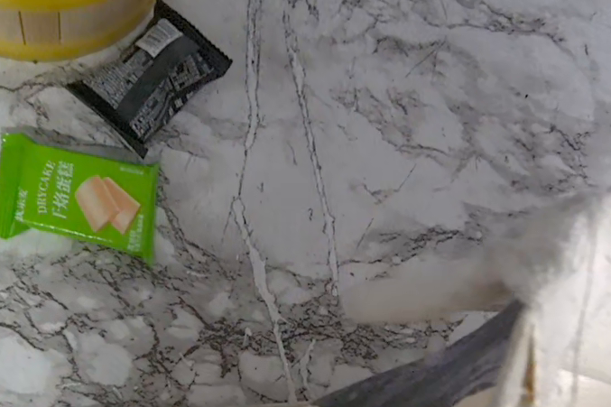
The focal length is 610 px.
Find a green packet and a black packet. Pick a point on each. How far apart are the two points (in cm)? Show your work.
Green packet: at (74, 194), depth: about 30.9 cm
Black packet: at (140, 88), depth: about 31.7 cm
Offset in the image plane: about 6.2 cm
Depth offset = 31.7 - 30.9 = 0.8 cm
Distance = sqrt(offset in the image plane^2 + depth offset^2) = sqrt(6.2^2 + 0.8^2) = 6.3 cm
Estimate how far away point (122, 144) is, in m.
0.34
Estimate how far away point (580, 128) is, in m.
0.44
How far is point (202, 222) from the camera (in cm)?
34.5
